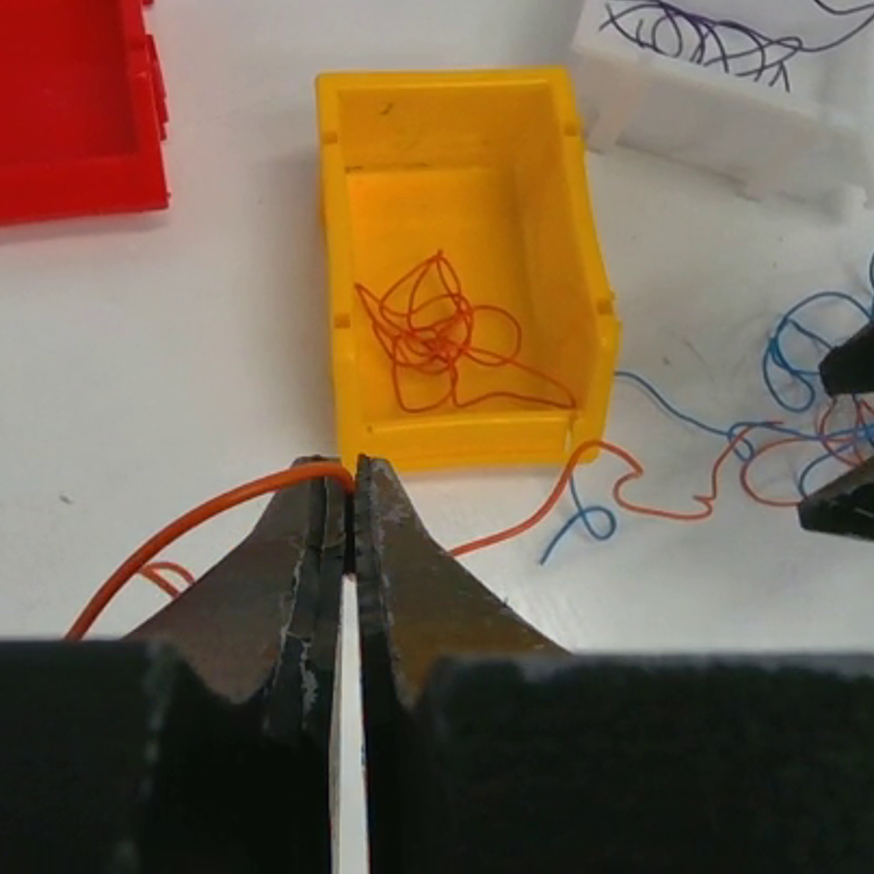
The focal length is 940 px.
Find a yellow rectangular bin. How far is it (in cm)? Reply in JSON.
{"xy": [474, 321], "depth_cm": 47.7}
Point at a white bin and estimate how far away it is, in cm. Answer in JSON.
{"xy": [671, 107], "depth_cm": 47.2}
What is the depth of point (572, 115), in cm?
43.1
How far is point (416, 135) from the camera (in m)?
0.469
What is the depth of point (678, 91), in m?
0.457
